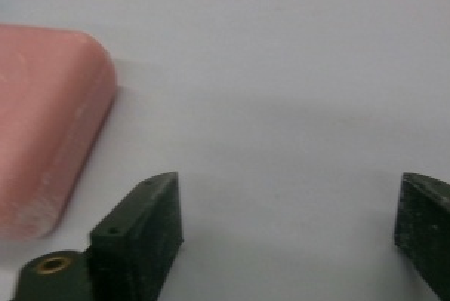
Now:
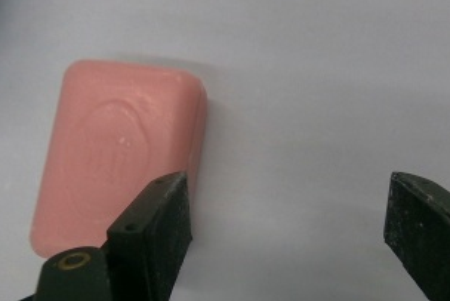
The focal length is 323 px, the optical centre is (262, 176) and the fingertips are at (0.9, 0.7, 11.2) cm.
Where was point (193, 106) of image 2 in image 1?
[93, 62]
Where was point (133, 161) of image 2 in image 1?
[4, 97]
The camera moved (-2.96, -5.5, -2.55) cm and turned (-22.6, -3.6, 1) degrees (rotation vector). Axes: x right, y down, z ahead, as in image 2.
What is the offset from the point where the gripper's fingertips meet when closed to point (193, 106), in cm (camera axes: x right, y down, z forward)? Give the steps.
Match in image 1: (93, 62)
Lens distortion: small
Corrected for the turn = (93, 62) rotated by (22.6, 3.6, -1) degrees = (75, -103)
Shift in y = -103 - 106 = -209 px
Pixels from centre = -103 - 176 = -279 px
Depth = (focal length * move down - pixels from centre * move ahead) / shift = (323 * (-5.5) - (-279) * (-2.55)) / (-209) = (-1776.5 - 711.45) / (-209) = -2487.95 / (-209) = 11.9 cm
Right of the camera = (x - centre x) * depth / focal length = (193 - 262) * 11.9 / 323 = -2.5 cm
Down from the camera = (y - centre y) * depth / focal length = (106 - 176) * 11.9 / 323 = -2.6 cm
From the fingertips = (right, down, depth) - fingertips = (-2.5, -2.6, 11.9) - (0.9, 0.7, 11.2) = (-3.4, -3.3, 0.7) cm
Between the fingers? no
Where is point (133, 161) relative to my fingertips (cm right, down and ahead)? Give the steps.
Match in image 1: (4, 97)
Lens distortion: small
Corrected for the turn = (4, 97) rotated by (22.6, 3.6, -1) degrees = (-12, -47)
Shift in y = -47 - 161 = -208 px
Pixels from centre = -47 - 176 = -223 px
Depth = (focal length * move down - pixels from centre * move ahead) / shift = (323 * (-5.5) - (-223) * (-2.55)) / (-208) = (-1776.5 - 568.65) / (-208) = -2345.15 / (-208) = 11.3 cm
Right of the camera = (x - centre x) * depth / focal length = (133 - 262) * 11.3 / 323 = -4.5 cm
Down from the camera = (y - centre y) * depth / focal length = (161 - 176) * 11.3 / 323 = -0.5 cm
From the fingertips = (right, down, depth) - fingertips = (-4.5, -0.5, 11.3) - (0.9, 0.7, 11.2) = (-5.4, -1.2, 0.1) cm
Between the fingers? no
